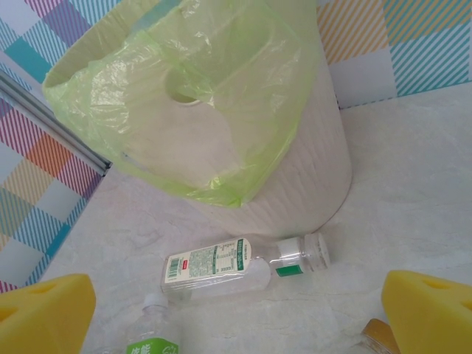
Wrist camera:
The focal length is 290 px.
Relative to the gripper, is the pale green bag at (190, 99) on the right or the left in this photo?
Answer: Left
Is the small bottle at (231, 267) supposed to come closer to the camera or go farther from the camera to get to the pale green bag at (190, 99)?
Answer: Closer
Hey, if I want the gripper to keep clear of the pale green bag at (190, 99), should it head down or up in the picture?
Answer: Down
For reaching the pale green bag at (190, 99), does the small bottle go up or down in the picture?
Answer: Up
